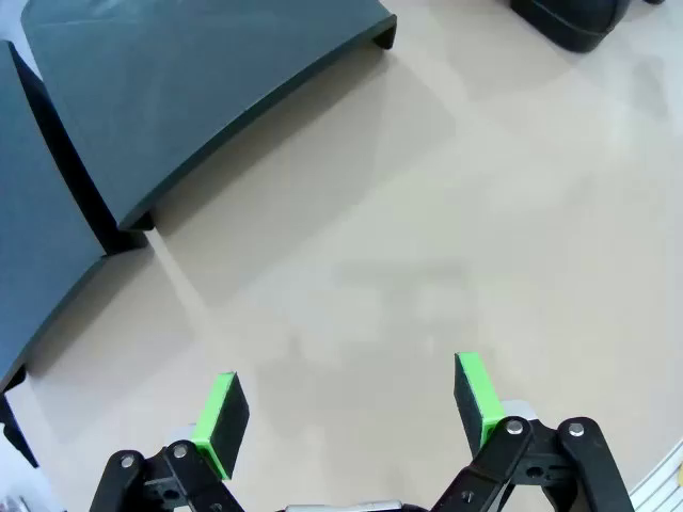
Question: Distance, the spot at pixel (615, 80) to the platforms at (43, 245)?
[A] 3.350 meters [B] 1.709 meters [C] 0.445 meters [D] 0.872 meters
Answer: [C] 0.445 meters

Question: Distance of the spot at pixel (615, 80) from the lens?
[A] 0.619 meters [B] 0.232 meters [C] 0.379 meters [D] 0.142 meters
Answer: [B] 0.232 meters

Question: From this vantage point, how far off is the spot at pixel (590, 239)?
[A] 0.143 meters [B] 0.090 meters [C] 0.227 meters [D] 0.360 meters
Answer: [C] 0.227 meters

Question: ok so the spot at pixel (303, 266) and the spot at pixel (171, 73), which one is further away from the camera in this shot
[A] the spot at pixel (303, 266) [B] the spot at pixel (171, 73)
Answer: [A] the spot at pixel (303, 266)

